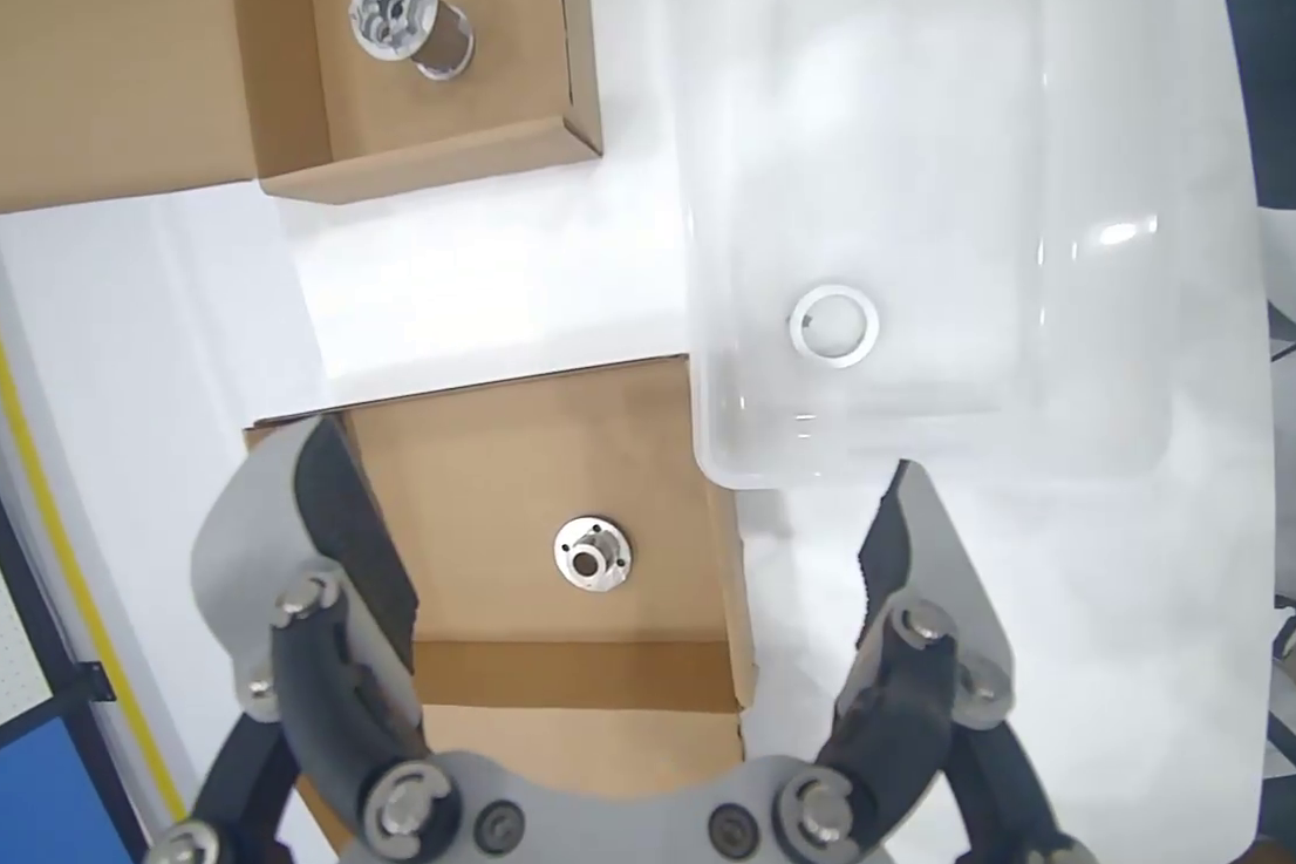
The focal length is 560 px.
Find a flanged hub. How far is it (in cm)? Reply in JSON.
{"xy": [591, 552], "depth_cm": 38.5}
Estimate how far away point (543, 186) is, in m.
0.359
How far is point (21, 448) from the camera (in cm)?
123.1
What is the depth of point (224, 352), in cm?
107.9
